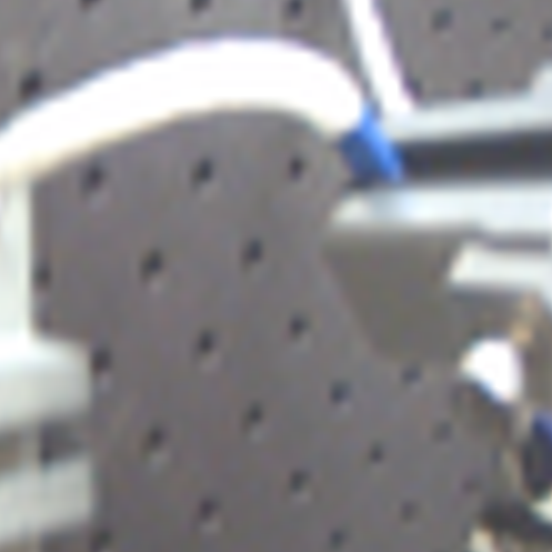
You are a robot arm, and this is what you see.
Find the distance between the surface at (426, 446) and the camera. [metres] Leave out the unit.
0.352

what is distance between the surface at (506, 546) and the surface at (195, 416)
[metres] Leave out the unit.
0.240

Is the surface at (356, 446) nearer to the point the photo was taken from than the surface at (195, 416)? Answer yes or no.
No

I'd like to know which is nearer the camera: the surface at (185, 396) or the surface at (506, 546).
surface at (185, 396)

